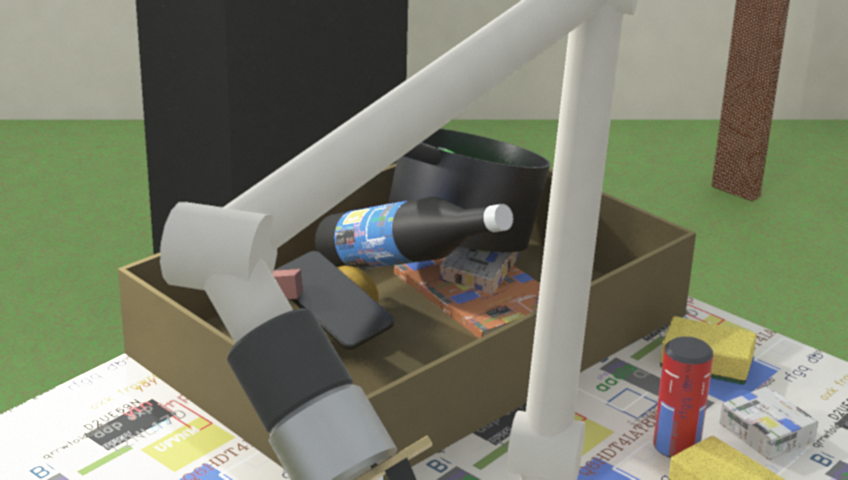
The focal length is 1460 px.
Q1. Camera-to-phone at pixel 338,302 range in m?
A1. 1.76 m.

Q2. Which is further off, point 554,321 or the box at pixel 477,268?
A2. The box at pixel 477,268.

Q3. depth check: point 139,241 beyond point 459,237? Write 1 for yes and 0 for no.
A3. 1

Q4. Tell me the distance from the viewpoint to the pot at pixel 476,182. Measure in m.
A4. 1.83 m.

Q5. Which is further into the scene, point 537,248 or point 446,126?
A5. Point 446,126.

